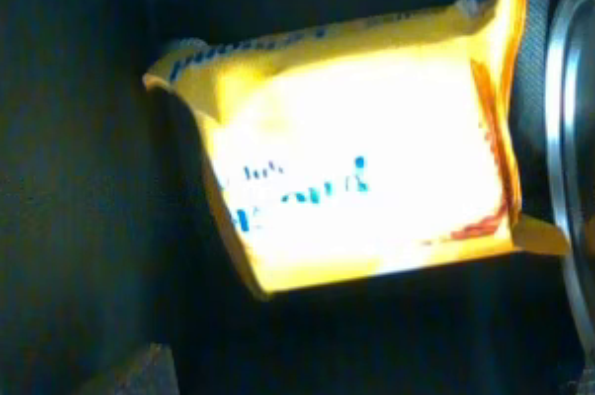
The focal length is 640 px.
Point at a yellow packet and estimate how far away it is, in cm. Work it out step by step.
Pixel: (352, 111)
Opposite edges: (336, 24), (372, 274)
Apparent size = √((372 − 336)² + (274 − 24)²) = 253 px
True size ≈ 4.7 cm
Depth = focal length × true size / apparent size = 640 × 4.7 / 253 = 11.9 cm
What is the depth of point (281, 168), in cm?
11.5
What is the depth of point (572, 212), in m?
0.138
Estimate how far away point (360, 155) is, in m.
0.115
